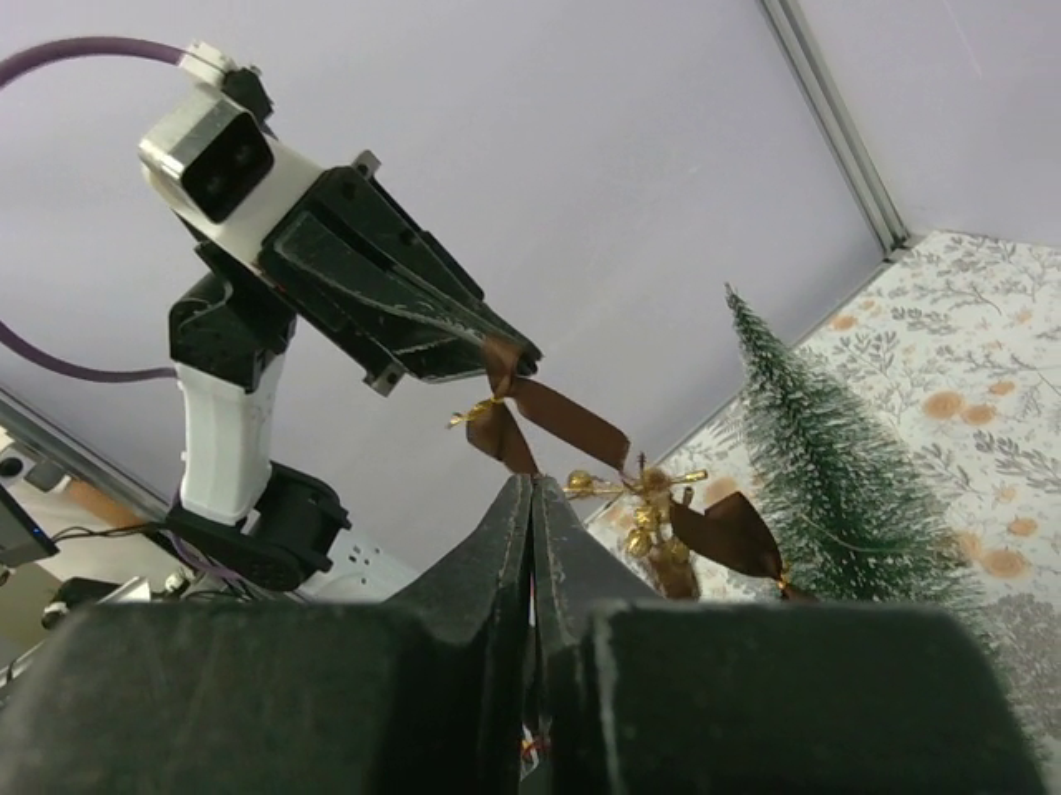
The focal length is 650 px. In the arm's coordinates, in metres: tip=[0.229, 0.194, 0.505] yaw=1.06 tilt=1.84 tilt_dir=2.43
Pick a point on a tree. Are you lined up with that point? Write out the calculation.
Tree: at (846, 501)
Spot straight below the gripper: below the image
Offset right in the image ≈ 0.059 m
Offset up in the image ≈ 0.135 m
Image right, in the arm's axes = (cos(yaw), sin(yaw)) = (cos(1.06), sin(1.06)) = (0.489, 0.872)
Image up, in the arm's axes = (-sin(yaw), cos(yaw)) = (-0.872, 0.489)
Move = offset right * image right + offset up * image up = 0.059 * (0.489, 0.872) + 0.135 * (-0.872, 0.489) = (-0.089, 0.117) m
Target = tip + move = (0.229, 0.194) + (-0.089, 0.117) = (0.140, 0.311) m
Length of the move = sqrt((-0.089)^2 + 0.117^2) = 0.147 m
Lined up (within 0.02 m)? 0.147 >= 0.02, so no
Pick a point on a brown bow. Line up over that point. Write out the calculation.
Brown bow: at (499, 351)
Spot straight below the gripper: below the image
Offset right in the image ≈ -0.029 m
Offset up in the image ≈ 0.130 m
Image right, in the arm's axes = (cos(yaw), sin(yaw)) = (cos(1.06), sin(1.06)) = (0.489, 0.872)
Image up, in the arm's axes = (-sin(yaw), cos(yaw)) = (-0.872, 0.489)
Move = offset right * image right + offset up * image up = -0.029 * (0.489, 0.872) + 0.130 * (-0.872, 0.489) = (-0.128, 0.038) m
Target = tip + move = (0.229, 0.194) + (-0.128, 0.038) = (0.101, 0.232) m
Length of the move = sqrt((-0.128)^2 + 0.038^2) = 0.134 m
Already lined up (within 0.02 m)? 0.134 >= 0.02, so no
